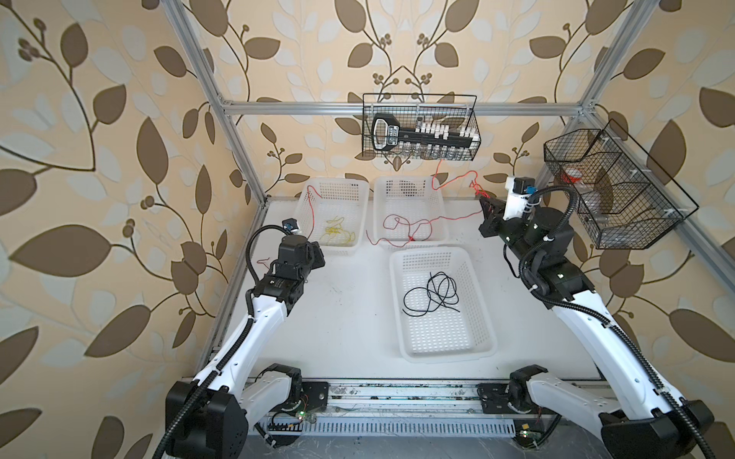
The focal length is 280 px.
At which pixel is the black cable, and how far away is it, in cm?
(440, 291), 93.0 cm
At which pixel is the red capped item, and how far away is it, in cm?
(572, 176), 81.6 cm
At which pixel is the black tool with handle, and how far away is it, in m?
(387, 134), 0.853 m
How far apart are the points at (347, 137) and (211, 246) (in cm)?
59.3
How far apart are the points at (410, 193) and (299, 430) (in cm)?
89.1
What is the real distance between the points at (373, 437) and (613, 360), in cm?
56.4
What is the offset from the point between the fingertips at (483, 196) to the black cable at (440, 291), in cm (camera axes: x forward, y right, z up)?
24.5, -5.3, -28.8
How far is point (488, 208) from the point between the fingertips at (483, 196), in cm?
3.5
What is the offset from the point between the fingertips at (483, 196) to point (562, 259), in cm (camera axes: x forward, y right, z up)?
-15.1, 9.4, -13.7
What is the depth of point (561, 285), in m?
0.488
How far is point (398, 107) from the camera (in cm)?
91.5
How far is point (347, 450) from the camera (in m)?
0.685
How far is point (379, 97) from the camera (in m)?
0.917
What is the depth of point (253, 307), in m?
0.525
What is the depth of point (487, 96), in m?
0.915
